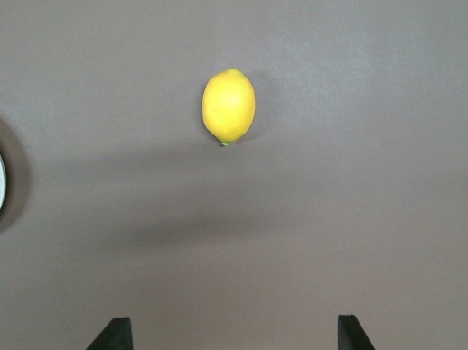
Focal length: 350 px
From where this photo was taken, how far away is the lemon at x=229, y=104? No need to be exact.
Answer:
Approx. 40 cm
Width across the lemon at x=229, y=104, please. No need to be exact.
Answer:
Approx. 6 cm
